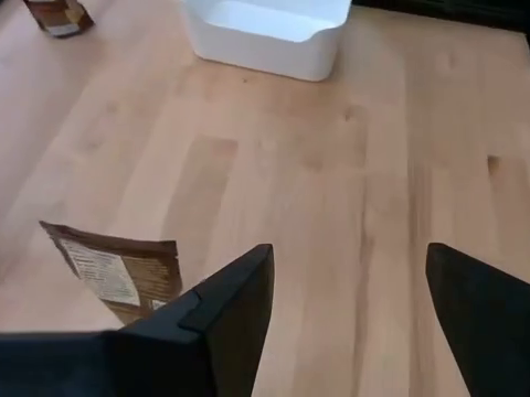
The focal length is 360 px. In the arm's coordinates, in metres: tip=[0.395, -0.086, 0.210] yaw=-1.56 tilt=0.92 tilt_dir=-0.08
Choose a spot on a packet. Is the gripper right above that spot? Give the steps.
Packet: at (126, 268)
Where the gripper would land: (296, 365)
Offset right in the picture ≈ -0.114 m
Offset up in the picture ≈ 0.040 m
Picture right, in the arm's axes = (cos(yaw), sin(yaw)) = (cos(-1.56), sin(-1.56)) = (0.011, -1.000)
Picture up, in the arm's axes = (-sin(yaw), cos(yaw)) = (1.000, 0.011)
Move = offset right · picture right + offset up · picture up = -0.114 · (0.011, -1.000) + 0.040 · (1.000, 0.011) = (0.039, 0.114) m
Target = tip + move = (0.395, -0.086) + (0.039, 0.114) = (0.434, 0.028) m
Length of the move = √(0.039² + 0.114²) = 0.120 m
Lined up (within 0.02 m)? 0.120 ≥ 0.02, so no
